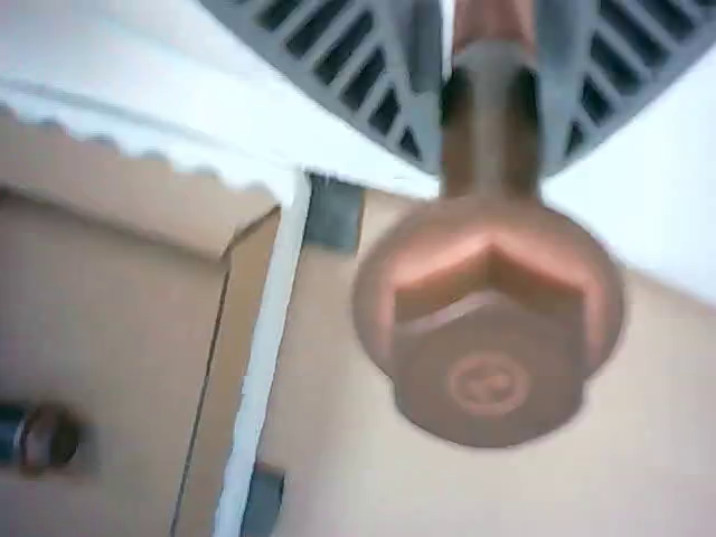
<question>Say the depth of the point at x=118, y=410. [millimeters] Just the number.</question>
<answer>248</answer>
<question>Q: distance between the point at x=391, y=489 and the point at x=587, y=486 in millimeters? Just the number.</question>
<answer>102</answer>
<question>please estimate depth for the point at x=114, y=481
[millimeters] Just the number.</question>
<answer>240</answer>
<question>Depth estimate for the point at x=272, y=417, please. [millimeters] Just the number.</question>
<answer>260</answer>
